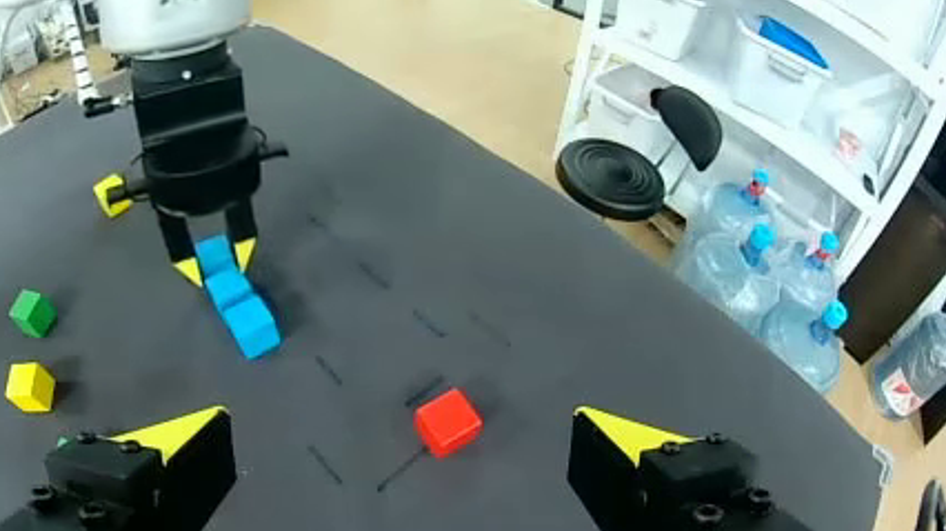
Q: What's the distance between the blue cube seen at 249,321 and the green cube seen at 32,309? Use centimetres. Leave out the unit.
A: 22.1
Q: How wide do my fingers need to spread to hold the red cube seen at 445,421? Use centimetres. Leave out the unit.
A: 3.5
Q: How far off is the red cube seen at 445,421 from whoever took this picture? Use centimetres. Leave out the unit.
A: 27.7
Q: i need the depth for the green cube seen at 32,309
Use centimetres. Leave out the unit.
A: 31.0
Q: So how far away from us is the yellow cube seen at 32,383 in this picture? Use centimetres. Leave out the unit.
A: 26.1
